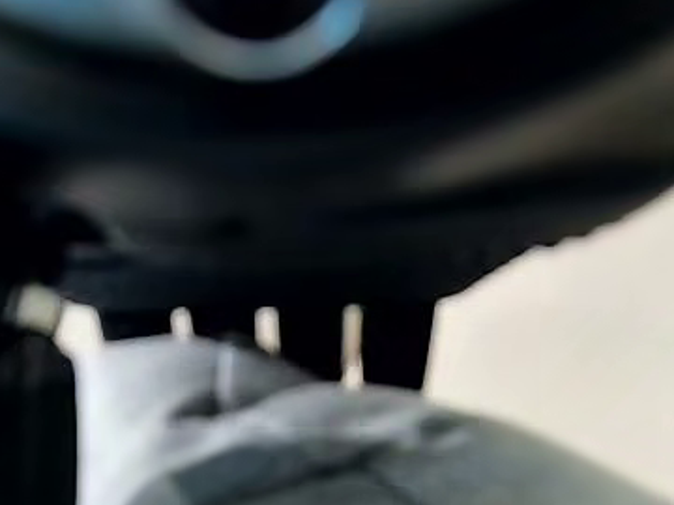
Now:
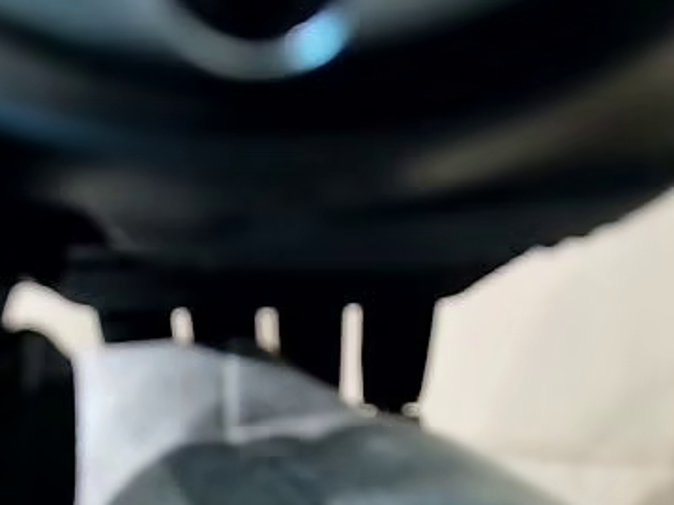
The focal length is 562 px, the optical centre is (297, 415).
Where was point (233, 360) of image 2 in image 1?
moved
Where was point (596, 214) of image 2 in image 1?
on the gripper
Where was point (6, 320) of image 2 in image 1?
on the gripper
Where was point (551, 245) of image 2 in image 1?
on the gripper
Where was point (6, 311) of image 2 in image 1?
on the gripper
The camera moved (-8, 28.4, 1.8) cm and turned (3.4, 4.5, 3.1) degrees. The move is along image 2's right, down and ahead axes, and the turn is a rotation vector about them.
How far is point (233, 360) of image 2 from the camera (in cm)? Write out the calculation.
Same point in image 1: it moved, so can't triangulate
Depth ≈ 10.7 cm
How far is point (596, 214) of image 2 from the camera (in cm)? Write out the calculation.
Same point in image 1: it moves with the camera, so can't triangulate
Depth ≈ 6.5 cm
